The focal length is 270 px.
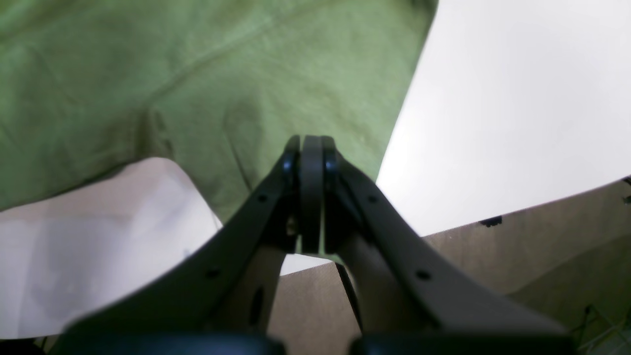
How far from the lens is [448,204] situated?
0.211 metres

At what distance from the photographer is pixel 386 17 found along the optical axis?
0.537 ft

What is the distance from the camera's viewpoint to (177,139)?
0.158m

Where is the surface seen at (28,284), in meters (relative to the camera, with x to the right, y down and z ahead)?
(-0.191, 0.071, 0.176)

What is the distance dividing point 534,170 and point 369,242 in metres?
0.221

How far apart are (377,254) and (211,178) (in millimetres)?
132

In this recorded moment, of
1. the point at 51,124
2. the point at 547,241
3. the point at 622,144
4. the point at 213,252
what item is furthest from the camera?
the point at 547,241

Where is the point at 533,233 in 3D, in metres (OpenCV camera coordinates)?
(0.872, 0.224, 1.079)

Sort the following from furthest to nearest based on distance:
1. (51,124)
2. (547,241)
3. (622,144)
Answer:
(547,241)
(622,144)
(51,124)

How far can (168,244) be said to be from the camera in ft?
0.609

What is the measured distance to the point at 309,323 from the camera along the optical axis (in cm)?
103.4

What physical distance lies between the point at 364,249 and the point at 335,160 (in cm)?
3.5

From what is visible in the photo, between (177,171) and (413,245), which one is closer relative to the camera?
(413,245)

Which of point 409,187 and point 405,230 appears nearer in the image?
point 405,230

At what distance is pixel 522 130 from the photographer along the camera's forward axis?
20.5 cm

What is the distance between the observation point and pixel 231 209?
0.176m

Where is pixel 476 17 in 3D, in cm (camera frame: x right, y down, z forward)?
(10.6, -10.6, 17.8)

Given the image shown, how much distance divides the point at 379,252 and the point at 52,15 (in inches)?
7.83

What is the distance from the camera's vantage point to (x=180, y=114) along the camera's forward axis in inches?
6.12

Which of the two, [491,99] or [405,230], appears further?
[491,99]

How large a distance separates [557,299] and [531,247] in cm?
36.7

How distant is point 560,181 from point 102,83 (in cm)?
33.9

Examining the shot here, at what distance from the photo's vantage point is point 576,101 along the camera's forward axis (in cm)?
20.8
